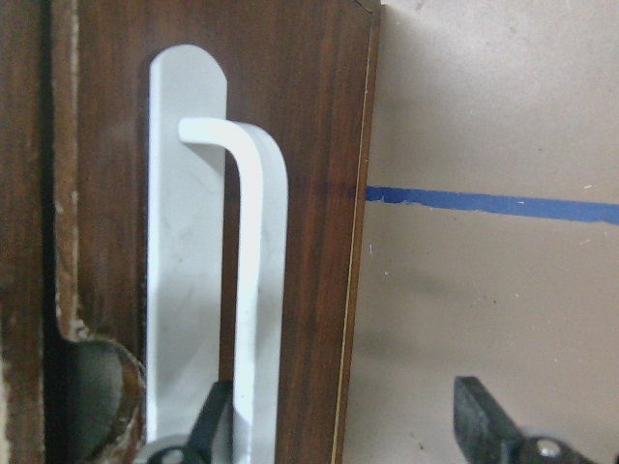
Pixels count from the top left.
<question>What's the depth to the point at [311, 109]?
A. 8.5 inches B. 5.8 inches</question>
<answer>A</answer>
<question>From the camera's point of view, is the point at [174, 440] more than 10 inches away?
A. Yes B. No</question>
<answer>B</answer>
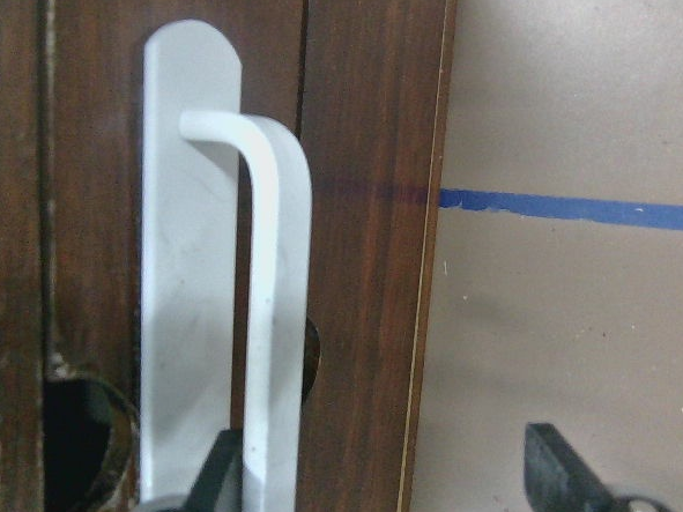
<question>What's the depth to the point at [411, 26]?
A. 4.5 inches B. 8.7 inches C. 16.7 inches D. 32.0 inches</question>
<answer>B</answer>
<question>From the camera's point of view, is the point at [443, 147] more than 18 inches away?
A. No B. Yes</question>
<answer>A</answer>
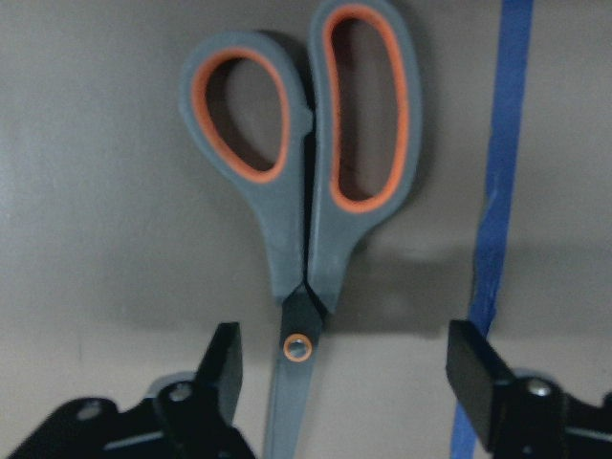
<question>What's the depth to the point at [18, 402]?
A. 7.1 inches B. 4.2 inches C. 11.8 inches</question>
<answer>A</answer>
<question>From the camera's point of view, is the point at [76, 91] more than 20 inches away?
A. Yes B. No</question>
<answer>B</answer>
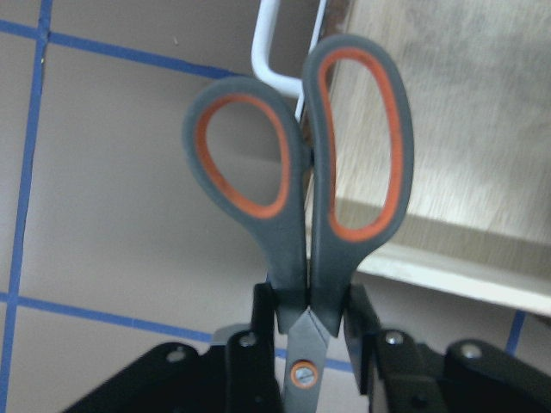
<question>What's the depth to the point at [42, 243]?
A. 6.9 inches B. 14.6 inches C. 65.1 inches D. 30.8 inches</question>
<answer>B</answer>
<question>From the camera's point of view, is the point at [361, 155] more than 20 inches away?
A. No B. Yes</question>
<answer>A</answer>
